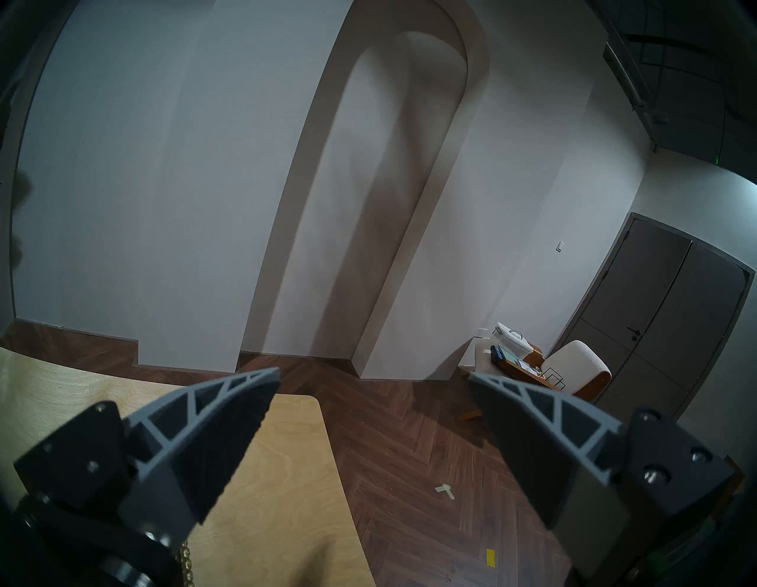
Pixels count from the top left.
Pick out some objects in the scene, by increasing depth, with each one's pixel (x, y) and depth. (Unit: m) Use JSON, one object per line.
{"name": "white chair", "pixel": [582, 374], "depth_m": 1.642}
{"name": "white plastic container", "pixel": [514, 340], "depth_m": 2.000}

